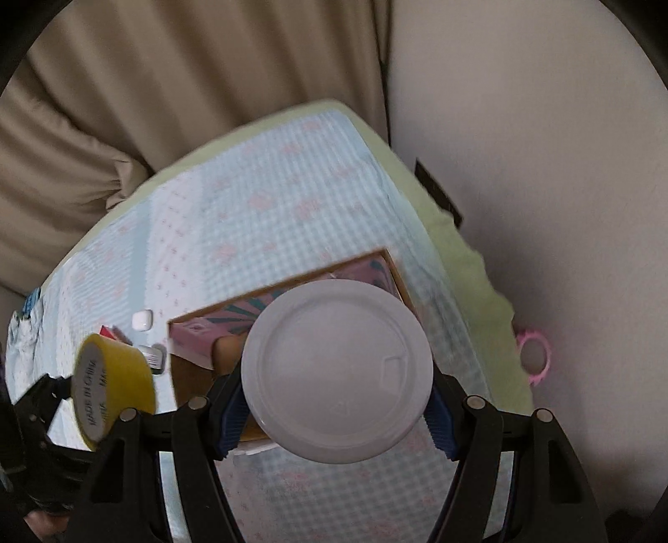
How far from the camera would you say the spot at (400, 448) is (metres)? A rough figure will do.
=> 0.28 metres.
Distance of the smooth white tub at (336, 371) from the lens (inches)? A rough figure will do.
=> I'd estimate 3 inches.
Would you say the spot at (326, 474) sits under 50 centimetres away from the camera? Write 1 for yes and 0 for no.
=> 1
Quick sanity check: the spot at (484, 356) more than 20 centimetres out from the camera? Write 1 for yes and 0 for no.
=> 1
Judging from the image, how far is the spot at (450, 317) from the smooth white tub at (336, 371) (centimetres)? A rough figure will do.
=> Approximately 30 centimetres.
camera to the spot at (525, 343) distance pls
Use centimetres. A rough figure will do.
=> 39 centimetres.
